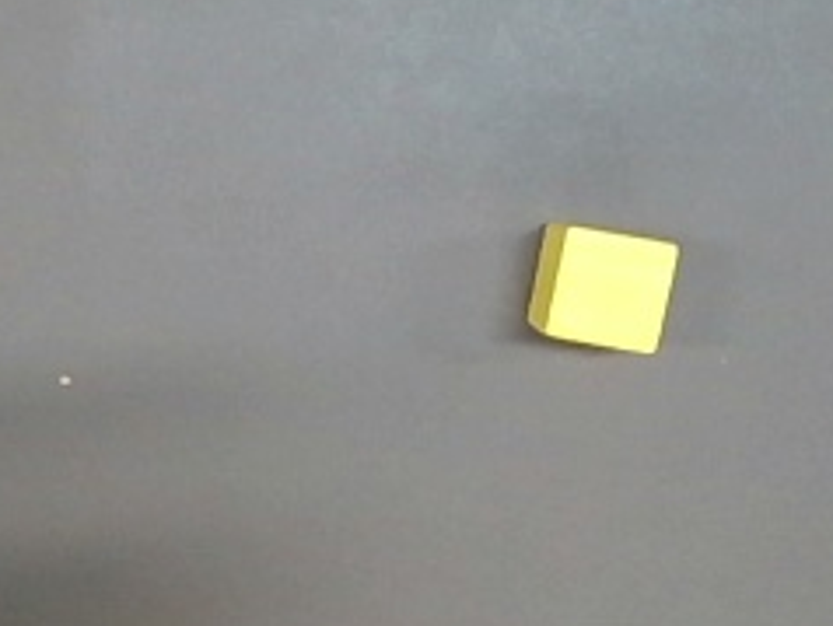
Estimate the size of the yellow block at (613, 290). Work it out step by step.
Physical span ≈ 5.7 cm
Opposite edges: (535, 275), (666, 301)
Span in the image = sqrt((666 - 535)^2 + (301 - 275)^2) = 134 px
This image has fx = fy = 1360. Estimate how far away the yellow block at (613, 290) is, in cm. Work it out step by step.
Depth = focal length * physical span / span in the image = 1360 * 5.7 / 134 = 57.9 cm
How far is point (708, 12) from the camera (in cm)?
61.1
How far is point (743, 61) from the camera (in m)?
0.614
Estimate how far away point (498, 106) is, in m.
0.622
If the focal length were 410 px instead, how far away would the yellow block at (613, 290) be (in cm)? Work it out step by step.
Depth = focal length * physical span / span in the image = 410 * 5.7 / 134 = 17.4 cm
